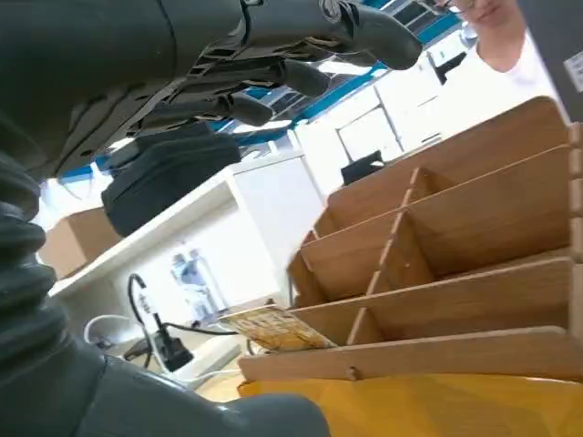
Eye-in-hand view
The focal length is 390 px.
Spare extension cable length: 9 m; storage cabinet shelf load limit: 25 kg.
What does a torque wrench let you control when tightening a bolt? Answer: The tightening torque applied
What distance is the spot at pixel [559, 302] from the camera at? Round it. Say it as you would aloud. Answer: Fifteen centimetres.
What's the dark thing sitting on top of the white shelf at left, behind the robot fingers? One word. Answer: Bag
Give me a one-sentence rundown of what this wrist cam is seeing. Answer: A dark robotic hand is in the foreground of a tilted indoor view, with a brown divided organizer on a yellow surface and white shelving behind it.
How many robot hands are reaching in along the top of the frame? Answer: There is one robot hand at the top.
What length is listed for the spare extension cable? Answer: The spare extension cable is listed as 9 m long.
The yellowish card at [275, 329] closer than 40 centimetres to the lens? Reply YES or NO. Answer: YES.
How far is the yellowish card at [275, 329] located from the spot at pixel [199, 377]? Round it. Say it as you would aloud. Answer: Thirty-two centimetres.
